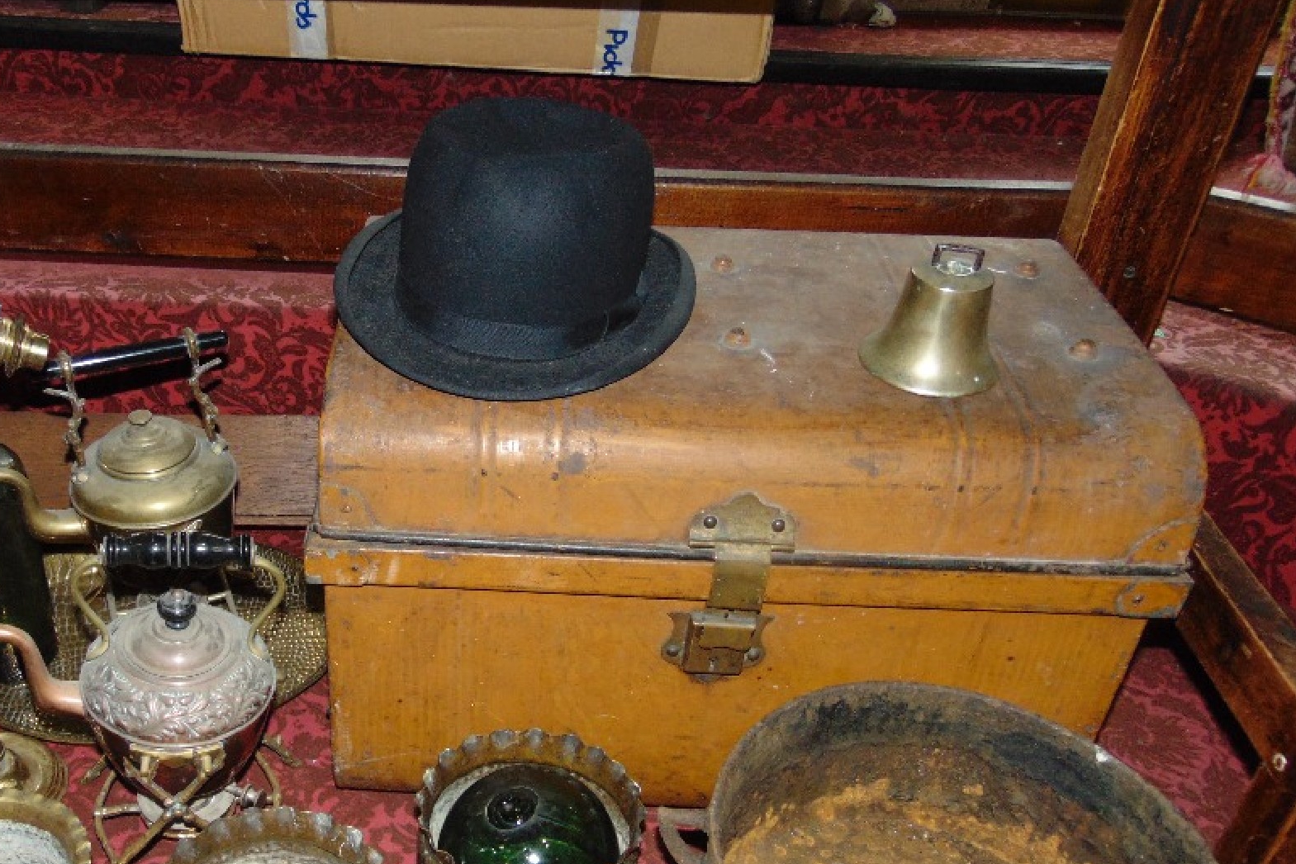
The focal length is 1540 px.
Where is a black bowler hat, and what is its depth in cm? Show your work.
Location: (519, 256)
Endpoints: (340, 307), (648, 219)
Size in pixels = √((648 - 340)² + (307 - 219)²) = 320 px
True size ≈ 24.3 cm
Depth = focal length · true size / size in pixels = 1540 · 24.3 / 320 = 116.9 cm
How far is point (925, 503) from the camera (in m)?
1.151
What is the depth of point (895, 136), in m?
1.791
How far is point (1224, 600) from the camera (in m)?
1.296
